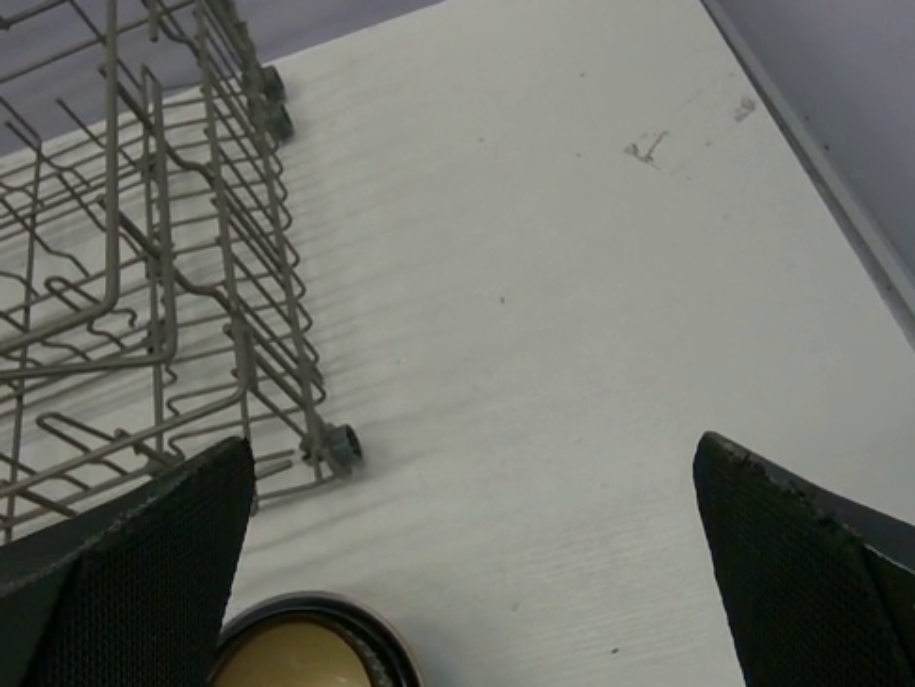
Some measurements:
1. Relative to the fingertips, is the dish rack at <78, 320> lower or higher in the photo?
higher
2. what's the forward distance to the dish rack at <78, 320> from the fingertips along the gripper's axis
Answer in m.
0.090
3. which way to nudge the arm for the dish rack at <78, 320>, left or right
left
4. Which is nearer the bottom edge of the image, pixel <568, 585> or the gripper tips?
pixel <568, 585>
